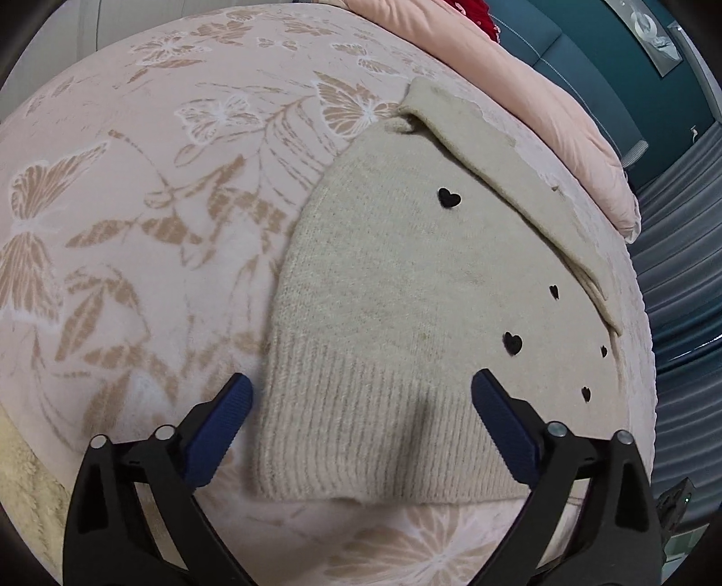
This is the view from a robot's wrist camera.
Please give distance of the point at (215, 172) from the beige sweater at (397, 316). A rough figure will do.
13 centimeters
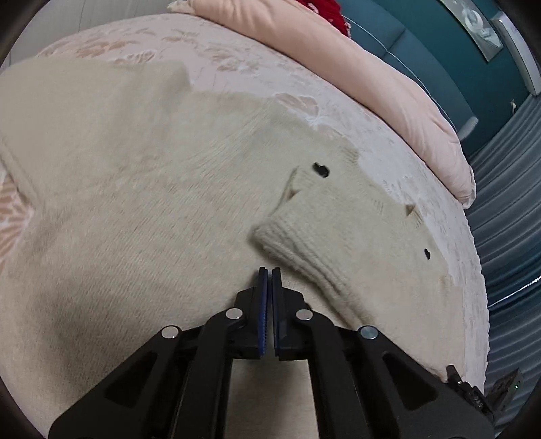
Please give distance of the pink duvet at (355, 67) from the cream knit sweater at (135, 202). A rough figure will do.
67 centimeters
